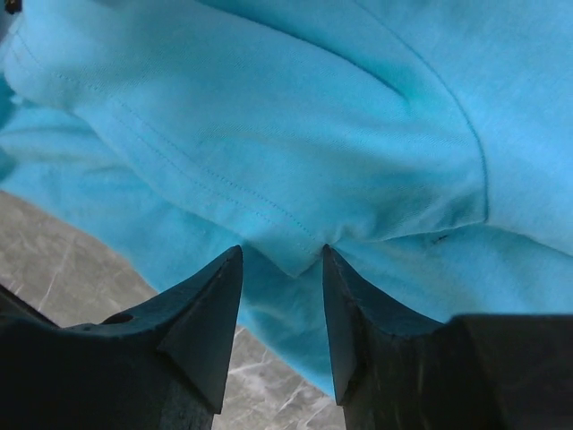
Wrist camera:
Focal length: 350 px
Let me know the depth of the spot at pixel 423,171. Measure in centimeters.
11.6 centimeters
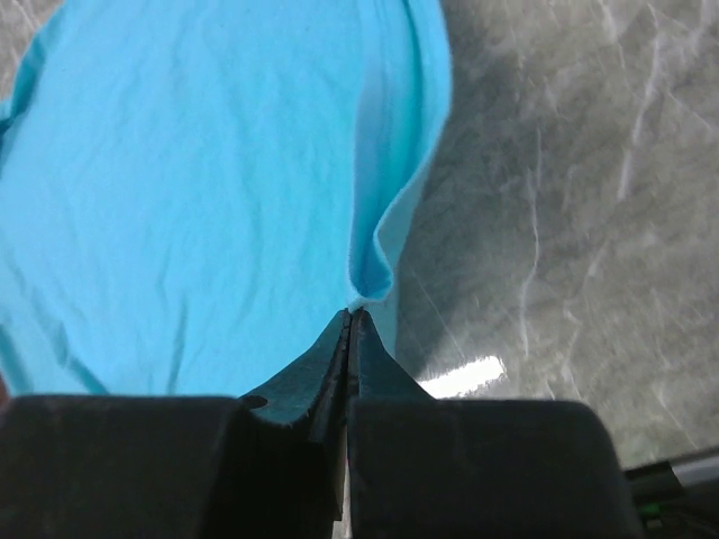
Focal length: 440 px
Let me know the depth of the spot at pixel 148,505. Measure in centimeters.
2.9 centimeters
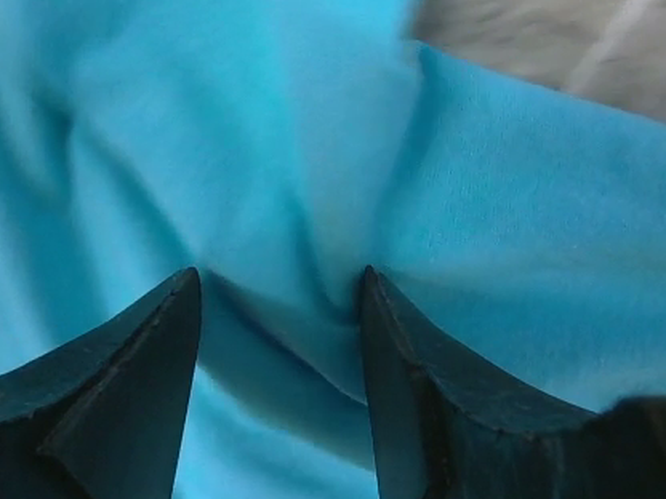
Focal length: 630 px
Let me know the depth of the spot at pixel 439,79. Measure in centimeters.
13.6 centimeters
